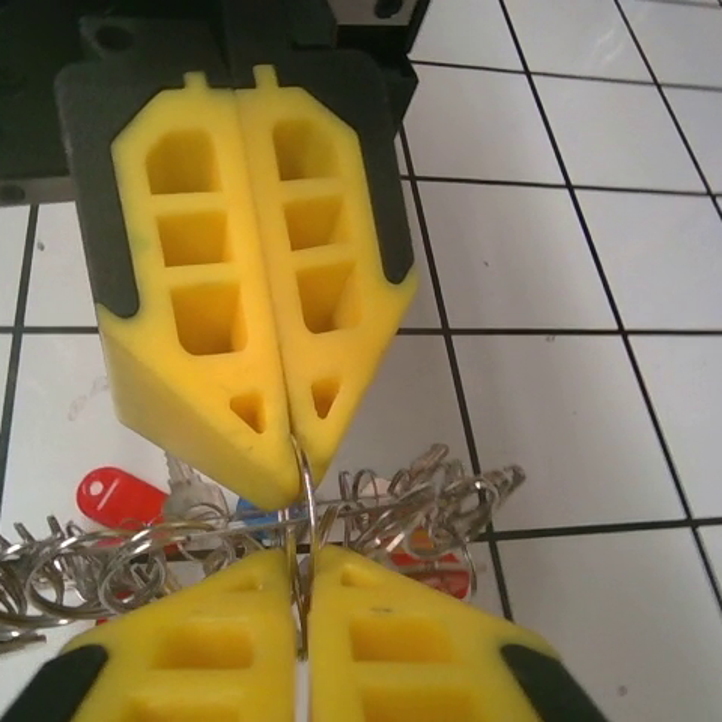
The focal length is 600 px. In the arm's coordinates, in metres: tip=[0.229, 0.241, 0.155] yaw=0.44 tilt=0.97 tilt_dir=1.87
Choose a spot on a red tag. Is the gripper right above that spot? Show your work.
Red tag: at (118, 497)
Going straight down, the gripper lands at: (225, 643)
Error right in the picture ~ -0.044 m
Error up in the picture ~ 0.052 m
Picture right, in the arm's axes = (cos(yaw), sin(yaw)) = (cos(0.44), sin(0.44)) = (0.905, 0.426)
Picture up, in the arm's axes = (-sin(yaw), cos(yaw)) = (-0.426, 0.905)
Move = error right * picture right + error up * picture up = -0.044 * (0.905, 0.426) + 0.052 * (-0.426, 0.905) = (-0.062, 0.028) m
Goal = tip + move = (0.229, 0.241) + (-0.062, 0.028) = (0.167, 0.269) m
Length of the move = sqrt((-0.062)**2 + 0.028**2) = 0.068 m
Lined up (within 0.02 m)? 0.068 >= 0.02, so no
